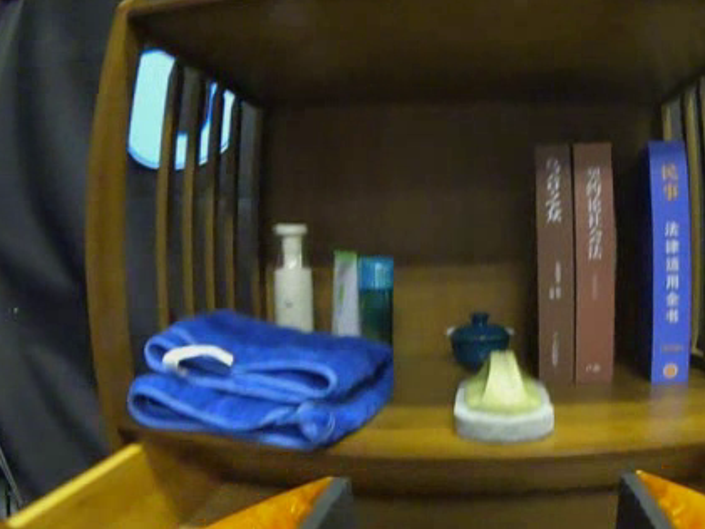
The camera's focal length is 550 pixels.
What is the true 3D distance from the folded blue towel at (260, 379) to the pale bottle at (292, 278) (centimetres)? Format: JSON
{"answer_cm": 21.6}
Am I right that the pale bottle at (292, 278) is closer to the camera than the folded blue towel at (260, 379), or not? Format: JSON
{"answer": false}
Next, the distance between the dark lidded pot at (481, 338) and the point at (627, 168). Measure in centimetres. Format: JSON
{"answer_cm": 31.9}
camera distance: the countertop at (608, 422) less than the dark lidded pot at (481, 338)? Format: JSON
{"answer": true}
